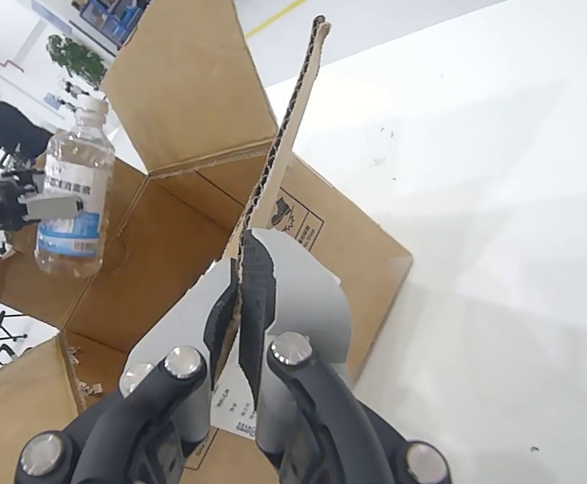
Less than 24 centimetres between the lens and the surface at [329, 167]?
no
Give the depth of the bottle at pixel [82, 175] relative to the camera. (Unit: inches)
13.2
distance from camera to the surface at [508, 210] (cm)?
29.7
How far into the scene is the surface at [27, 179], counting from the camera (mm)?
362
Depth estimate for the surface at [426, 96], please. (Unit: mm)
424
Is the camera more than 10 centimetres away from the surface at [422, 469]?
no
